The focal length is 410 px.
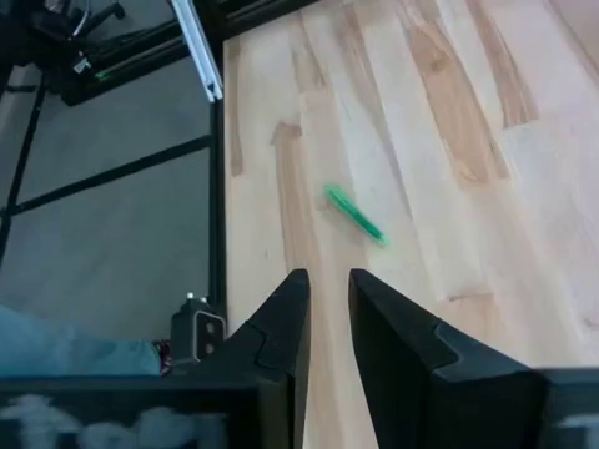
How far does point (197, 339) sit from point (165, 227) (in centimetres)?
133.4

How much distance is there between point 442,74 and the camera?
1.359ft

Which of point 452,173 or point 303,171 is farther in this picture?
point 303,171

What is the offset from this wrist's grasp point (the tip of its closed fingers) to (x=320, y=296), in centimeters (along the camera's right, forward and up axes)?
(0.8, 25.1, -4.5)

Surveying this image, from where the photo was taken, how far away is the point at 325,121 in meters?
0.444

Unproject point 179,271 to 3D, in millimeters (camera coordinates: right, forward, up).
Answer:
(-433, 1465, -168)

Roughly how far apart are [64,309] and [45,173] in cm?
83.4

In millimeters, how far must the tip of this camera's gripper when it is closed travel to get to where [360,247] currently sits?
261

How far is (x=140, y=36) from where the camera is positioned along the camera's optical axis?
62.3 centimetres

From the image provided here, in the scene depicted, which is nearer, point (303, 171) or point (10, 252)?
point (303, 171)

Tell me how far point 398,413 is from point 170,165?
1772mm

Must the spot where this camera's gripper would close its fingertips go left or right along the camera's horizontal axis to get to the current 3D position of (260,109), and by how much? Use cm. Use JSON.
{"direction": "left", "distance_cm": 5.7}

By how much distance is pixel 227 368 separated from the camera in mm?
60

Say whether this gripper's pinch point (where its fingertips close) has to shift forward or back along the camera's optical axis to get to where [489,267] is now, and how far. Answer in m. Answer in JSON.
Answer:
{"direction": "forward", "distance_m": 0.211}

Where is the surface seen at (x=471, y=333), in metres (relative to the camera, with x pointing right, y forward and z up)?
(0.128, 0.305, -0.082)

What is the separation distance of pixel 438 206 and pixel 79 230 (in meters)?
1.785

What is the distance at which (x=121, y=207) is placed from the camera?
1.727 metres

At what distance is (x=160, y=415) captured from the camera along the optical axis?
0.120 ft

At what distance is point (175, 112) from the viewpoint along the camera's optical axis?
1.872m

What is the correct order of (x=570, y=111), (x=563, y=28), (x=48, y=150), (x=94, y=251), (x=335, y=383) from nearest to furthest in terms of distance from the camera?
(x=335, y=383) < (x=570, y=111) < (x=563, y=28) < (x=94, y=251) < (x=48, y=150)

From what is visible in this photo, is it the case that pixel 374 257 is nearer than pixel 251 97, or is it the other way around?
pixel 374 257

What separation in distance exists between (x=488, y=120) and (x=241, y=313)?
29.0 centimetres

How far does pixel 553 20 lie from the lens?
15.49 inches

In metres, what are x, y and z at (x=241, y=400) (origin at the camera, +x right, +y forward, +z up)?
(-0.005, 0.036, -0.016)

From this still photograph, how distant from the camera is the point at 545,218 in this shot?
0.320 m

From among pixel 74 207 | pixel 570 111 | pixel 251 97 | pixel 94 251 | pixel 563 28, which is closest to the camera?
pixel 570 111
